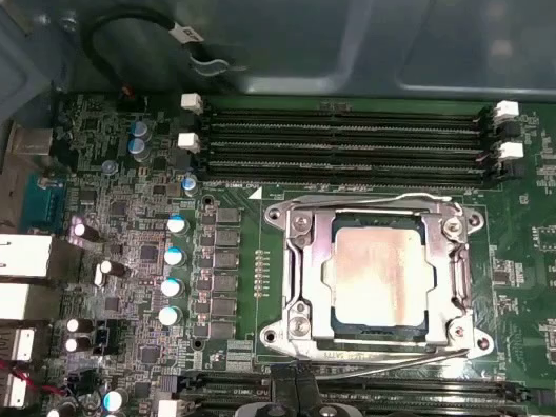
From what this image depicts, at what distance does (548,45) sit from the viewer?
17.6cm

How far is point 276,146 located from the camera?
0.674 feet

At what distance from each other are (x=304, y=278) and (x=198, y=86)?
109 mm

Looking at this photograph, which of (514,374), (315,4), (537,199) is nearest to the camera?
(315,4)

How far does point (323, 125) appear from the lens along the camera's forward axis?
208 millimetres

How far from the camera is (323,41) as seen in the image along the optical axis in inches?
7.08

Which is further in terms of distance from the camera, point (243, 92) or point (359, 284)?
point (243, 92)

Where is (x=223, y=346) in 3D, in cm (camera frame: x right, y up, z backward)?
(-2.4, -6.1, -18.3)

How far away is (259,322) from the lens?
0.185 meters

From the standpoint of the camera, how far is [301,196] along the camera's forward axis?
20.1 cm

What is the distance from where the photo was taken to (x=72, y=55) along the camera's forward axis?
0.575 ft

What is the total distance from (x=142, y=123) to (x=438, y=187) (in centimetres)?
14.5

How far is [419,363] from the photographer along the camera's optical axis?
7.07 inches

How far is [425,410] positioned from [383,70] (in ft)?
0.494

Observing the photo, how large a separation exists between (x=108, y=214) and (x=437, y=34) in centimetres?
16.4

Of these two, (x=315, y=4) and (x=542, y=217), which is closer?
(x=315, y=4)

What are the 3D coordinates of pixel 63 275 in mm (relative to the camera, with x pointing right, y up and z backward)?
(-94, -29, -179)

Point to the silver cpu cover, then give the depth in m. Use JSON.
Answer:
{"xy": [304, 270], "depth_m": 0.187}
